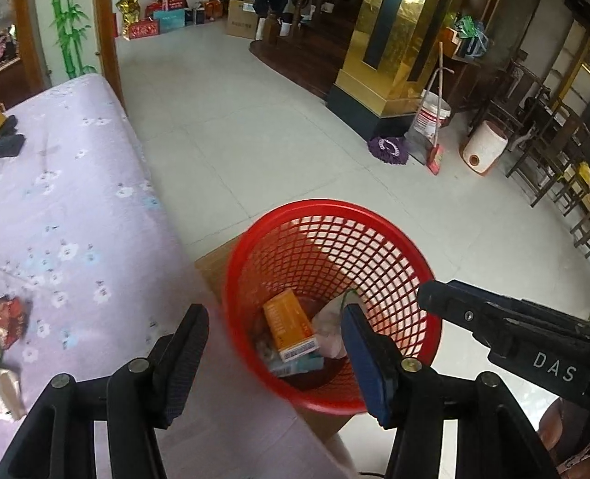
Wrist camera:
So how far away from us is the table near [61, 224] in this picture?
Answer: Maybe 24.5 cm.
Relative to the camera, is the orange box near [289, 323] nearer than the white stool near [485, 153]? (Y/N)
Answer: Y.
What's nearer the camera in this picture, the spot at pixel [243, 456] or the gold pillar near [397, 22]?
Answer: The spot at pixel [243, 456] is closer to the camera.
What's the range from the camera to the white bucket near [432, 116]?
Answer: 175.4 cm or so.
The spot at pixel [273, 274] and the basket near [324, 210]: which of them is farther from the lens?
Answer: The spot at pixel [273, 274] is further.
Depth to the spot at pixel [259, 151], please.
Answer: Maybe 153.2 cm.
